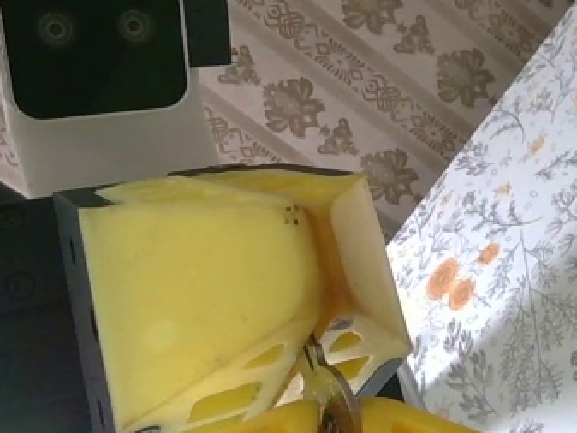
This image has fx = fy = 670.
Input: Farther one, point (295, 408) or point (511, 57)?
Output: Point (511, 57).
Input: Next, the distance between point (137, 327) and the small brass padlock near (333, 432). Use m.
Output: 0.031 m.
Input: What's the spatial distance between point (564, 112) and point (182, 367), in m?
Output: 0.522 m.
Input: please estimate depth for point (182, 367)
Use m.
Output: 0.093 m.
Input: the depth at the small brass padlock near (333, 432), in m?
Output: 0.089 m.
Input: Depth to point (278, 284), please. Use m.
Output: 0.087 m.
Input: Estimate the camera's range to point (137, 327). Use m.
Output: 0.096 m.
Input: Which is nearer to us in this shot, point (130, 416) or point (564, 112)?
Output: Point (130, 416).
